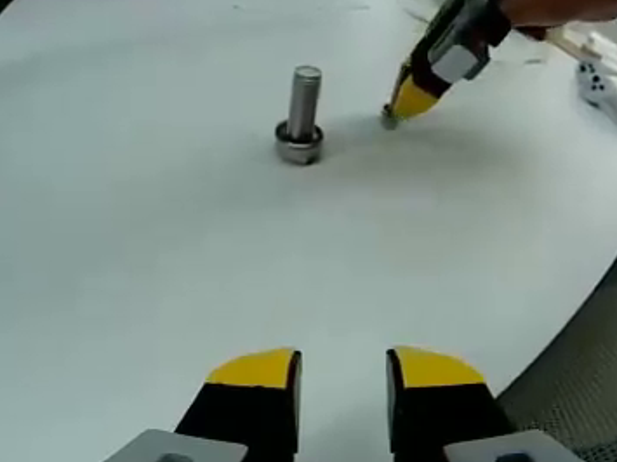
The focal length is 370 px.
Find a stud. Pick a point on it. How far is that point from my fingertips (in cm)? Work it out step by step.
Where the fingertips would meet: at (330, 331), depth ≈ 12.4 cm
Stud: at (305, 115), depth ≈ 24.8 cm
Ahead = object depth - fingertip depth = 24.8 - 12.4 = 12.4 cm
Right of the fingertips ≈ -2.0 cm
Down from the fingertips ≈ -10.1 cm
Total distance = √(ahead² + right² + down²) = √(12.4² + (-2.0)² + (-10.1)²) = 16.1 cm
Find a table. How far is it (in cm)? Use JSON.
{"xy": [108, 287], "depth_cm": 16.8}
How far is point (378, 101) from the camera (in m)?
0.359
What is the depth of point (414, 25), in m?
0.606
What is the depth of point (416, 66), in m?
0.273
